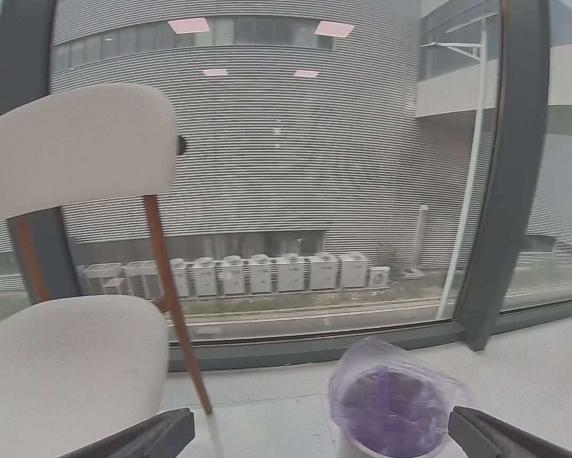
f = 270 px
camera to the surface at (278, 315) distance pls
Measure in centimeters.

86.7 cm

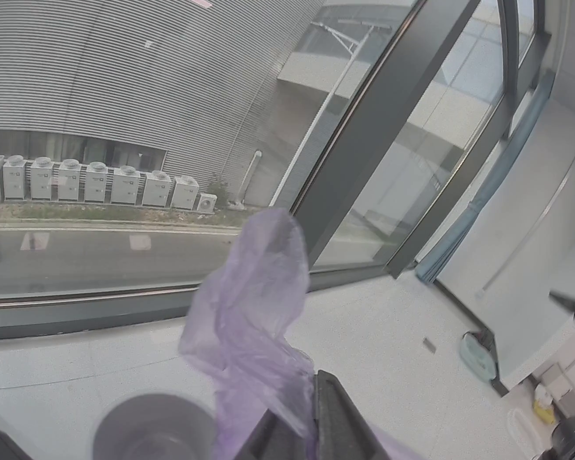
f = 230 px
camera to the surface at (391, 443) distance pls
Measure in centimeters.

53.3 cm

